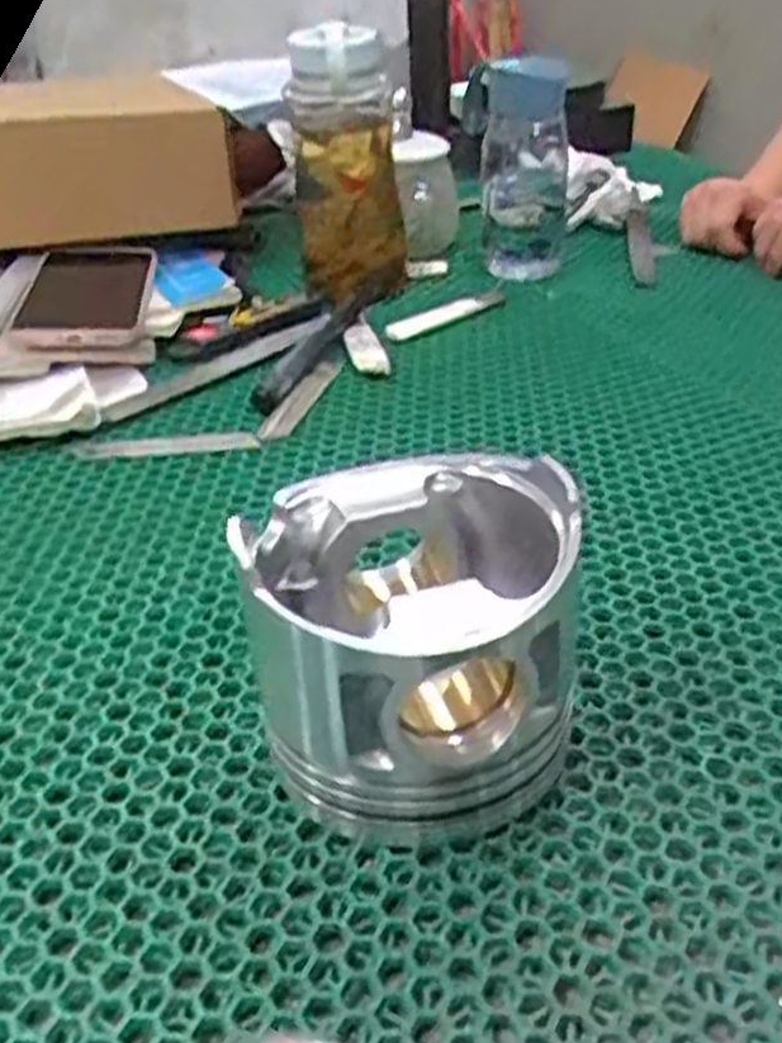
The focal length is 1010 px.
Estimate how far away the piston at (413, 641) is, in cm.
35.7
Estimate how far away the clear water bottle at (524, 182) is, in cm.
77.2
